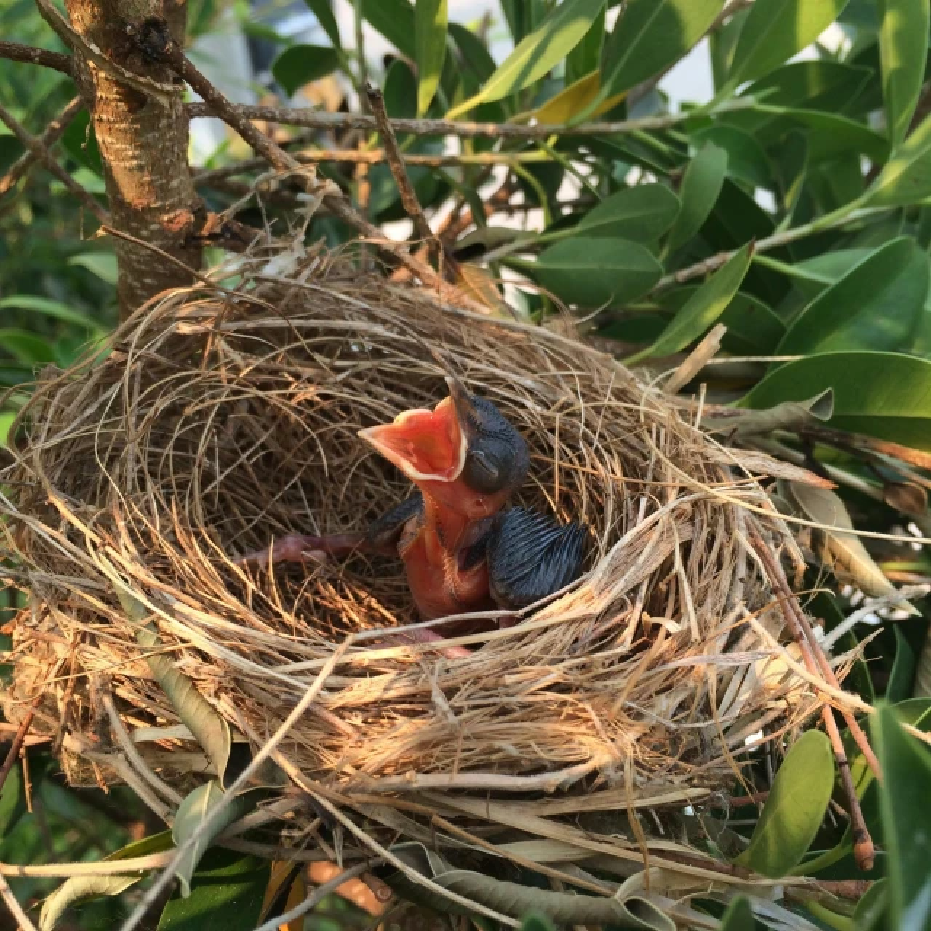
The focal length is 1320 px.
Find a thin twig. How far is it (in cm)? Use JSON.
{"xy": [454, 124], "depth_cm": 28.5}
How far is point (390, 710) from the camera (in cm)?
24.2
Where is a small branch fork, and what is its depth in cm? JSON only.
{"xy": [826, 713], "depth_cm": 23.3}
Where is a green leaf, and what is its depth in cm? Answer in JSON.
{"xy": [793, 808], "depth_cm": 21.2}
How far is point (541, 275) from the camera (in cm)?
30.3
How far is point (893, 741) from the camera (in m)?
0.179
